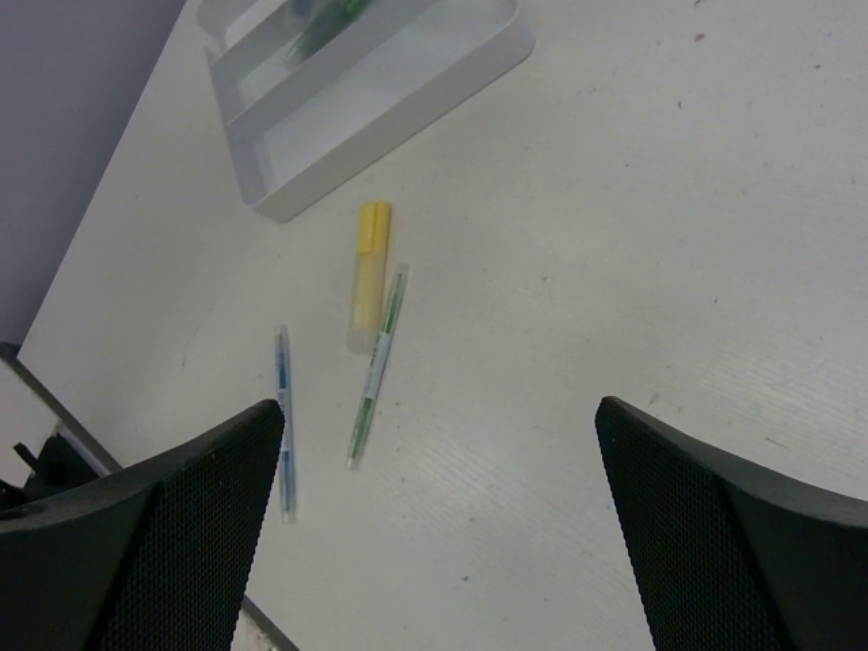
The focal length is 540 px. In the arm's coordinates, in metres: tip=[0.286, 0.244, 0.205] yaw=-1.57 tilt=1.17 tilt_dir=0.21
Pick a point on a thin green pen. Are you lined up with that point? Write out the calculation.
Thin green pen: pixel (396, 294)
Going straight down, the gripper lands at: (587, 435)
Gap right in the picture ≈ -0.133 m
Gap up in the picture ≈ 0.105 m
Picture right, in the arm's axes = (cos(yaw), sin(yaw)) = (cos(-1.57), sin(-1.57)) = (0.001, -1.000)
Picture up, in the arm's axes = (-sin(yaw), cos(yaw)) = (1.000, 0.001)
Move = gap right × picture right + gap up × picture up = -0.133 × (0.001, -1.000) + 0.105 × (1.000, 0.001) = (0.105, 0.133) m
New position = tip + move = (0.286, 0.244) + (0.105, 0.133) = (0.391, 0.377) m
Length of the move = √(0.105² + 0.133²) = 0.169 m
Lined up (within 0.02 m)? 0.169 ≥ 0.02, so no
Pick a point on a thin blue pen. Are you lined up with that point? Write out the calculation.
Thin blue pen: pixel (281, 342)
Going straight down, the gripper lands at: (587, 435)
Gap right in the picture ≈ -0.241 m
Gap up in the picture ≈ 0.079 m
Picture right, in the arm's axes = (cos(yaw), sin(yaw)) = (cos(-1.57), sin(-1.57)) = (0.001, -1.000)
Picture up, in the arm's axes = (-sin(yaw), cos(yaw)) = (1.000, 0.001)
Move = gap right × picture right + gap up × picture up = -0.241 × (0.001, -1.000) + 0.079 × (1.000, 0.001) = (0.079, 0.241) m
New position = tip + move = (0.286, 0.244) + (0.079, 0.241) = (0.365, 0.485) m
Length of the move = √(0.079² + 0.241²) = 0.254 m
Lined up (within 0.02 m)? 0.254 ≥ 0.02, so no
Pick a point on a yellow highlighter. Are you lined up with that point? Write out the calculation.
Yellow highlighter: pixel (375, 216)
Going straight down, the gripper lands at: (587, 435)
Gap right in the picture ≈ -0.145 m
Gap up in the picture ≈ 0.164 m
Picture right, in the arm's axes = (cos(yaw), sin(yaw)) = (cos(-1.57), sin(-1.57)) = (0.001, -1.000)
Picture up, in the arm's axes = (-sin(yaw), cos(yaw)) = (1.000, 0.001)
Move = gap right × picture right + gap up × picture up = -0.145 × (0.001, -1.000) + 0.164 × (1.000, 0.001) = (0.164, 0.145) m
New position = tip + move = (0.286, 0.244) + (0.164, 0.145) = (0.450, 0.389) m
Length of the move = √(0.164² + 0.145²) = 0.219 m
Lined up (within 0.02 m)? 0.219 ≥ 0.02, so no
